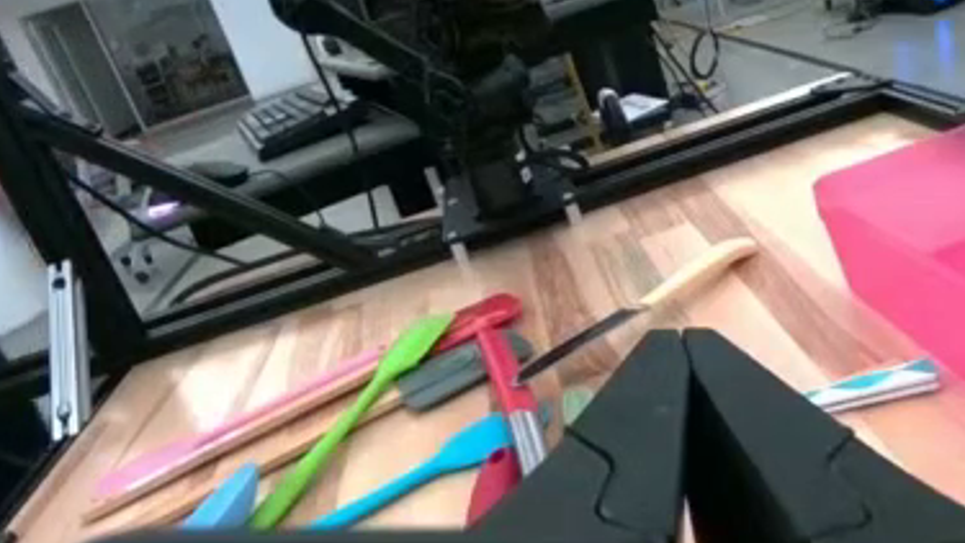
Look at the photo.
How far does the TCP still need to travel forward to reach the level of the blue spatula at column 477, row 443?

281 mm

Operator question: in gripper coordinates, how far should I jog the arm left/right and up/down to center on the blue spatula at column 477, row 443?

Left by 80 mm and down by 215 mm

